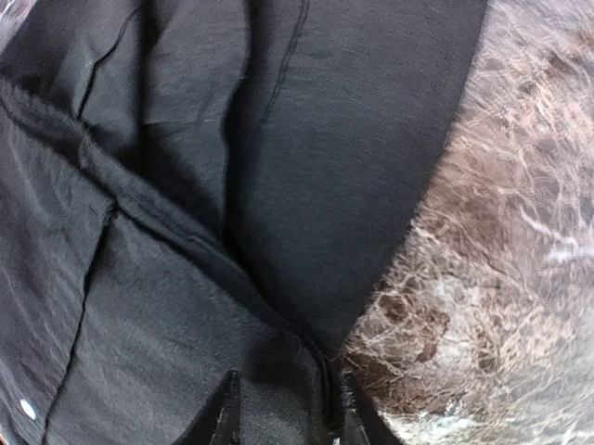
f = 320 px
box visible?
no
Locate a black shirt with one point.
(277, 138)
